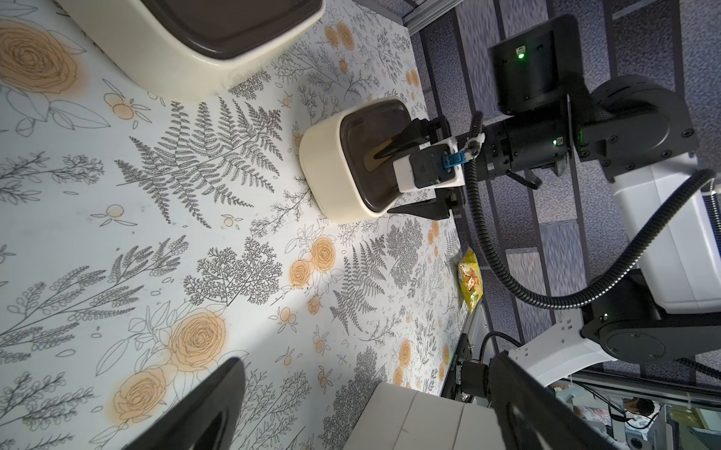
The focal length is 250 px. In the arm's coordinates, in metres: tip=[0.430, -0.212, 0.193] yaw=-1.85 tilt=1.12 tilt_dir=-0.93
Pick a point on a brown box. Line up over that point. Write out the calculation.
Brown box: pixel (323, 166)
Where the gripper would land: (194, 341)
Offset right in the picture ≈ 0.075 m
Offset up in the picture ≈ 0.159 m
Picture right, in the arm's axes = (cos(yaw), sin(yaw)) = (cos(-1.85), sin(-1.85)) = (-0.276, -0.961)
Picture up, in the arm's axes = (-sin(yaw), cos(yaw)) = (0.961, -0.276)
Move = offset right × picture right + offset up × picture up = 0.075 × (-0.276, -0.961) + 0.159 × (0.961, -0.276) = (0.132, -0.116) m
Goal = tip + move = (0.430, -0.212) + (0.132, -0.116) = (0.562, -0.328) m
Length of the move = √(0.132² + (-0.116)²) = 0.176 m
Already lined up (within 0.02 m)? 0.176 ≥ 0.02, so no
